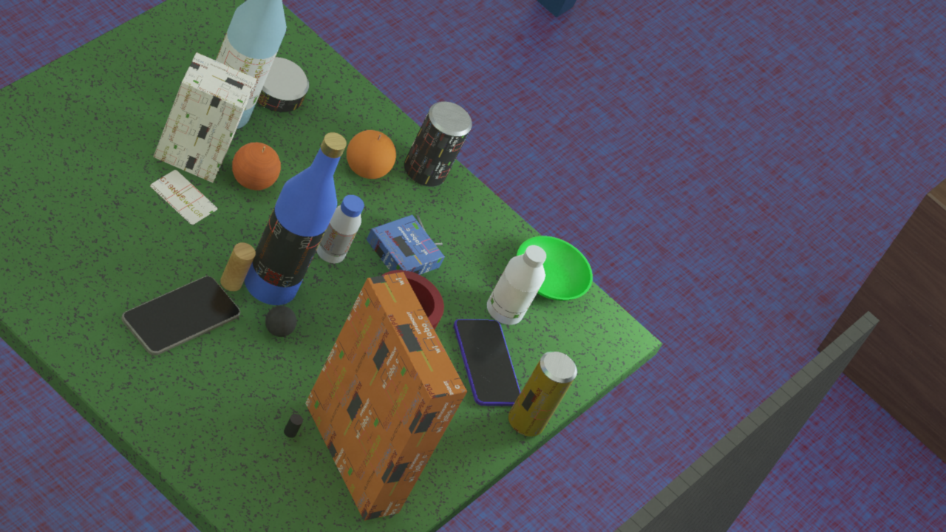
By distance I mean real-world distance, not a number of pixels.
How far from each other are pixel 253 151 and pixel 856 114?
7.884 feet

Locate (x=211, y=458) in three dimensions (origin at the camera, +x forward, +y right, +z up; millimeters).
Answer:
(3509, -341, -250)

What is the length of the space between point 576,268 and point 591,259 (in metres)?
1.40

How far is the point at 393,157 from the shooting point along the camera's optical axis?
12.804 feet

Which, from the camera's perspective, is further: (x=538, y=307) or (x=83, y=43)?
(x=83, y=43)

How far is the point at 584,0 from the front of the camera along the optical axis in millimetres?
5835

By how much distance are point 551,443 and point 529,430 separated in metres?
1.30

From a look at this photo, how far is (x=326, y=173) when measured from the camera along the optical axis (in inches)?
139.63

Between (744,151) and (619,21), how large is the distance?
0.41 meters

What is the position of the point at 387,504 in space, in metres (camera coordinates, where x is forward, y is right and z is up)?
(3.520, -0.111, -0.311)

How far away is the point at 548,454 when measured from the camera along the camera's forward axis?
195.96 inches

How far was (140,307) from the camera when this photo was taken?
11.873ft

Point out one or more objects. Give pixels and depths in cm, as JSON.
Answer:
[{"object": "ball", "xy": [281, 321], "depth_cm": 364.8}, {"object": "card", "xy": [183, 197], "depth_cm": 378.1}]

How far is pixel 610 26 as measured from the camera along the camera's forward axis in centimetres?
580.9

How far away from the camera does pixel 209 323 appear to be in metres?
3.64

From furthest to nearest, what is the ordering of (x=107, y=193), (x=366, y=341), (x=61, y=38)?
(x=61, y=38), (x=107, y=193), (x=366, y=341)

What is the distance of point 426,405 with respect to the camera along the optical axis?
3.35m

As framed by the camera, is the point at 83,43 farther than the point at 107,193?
Yes
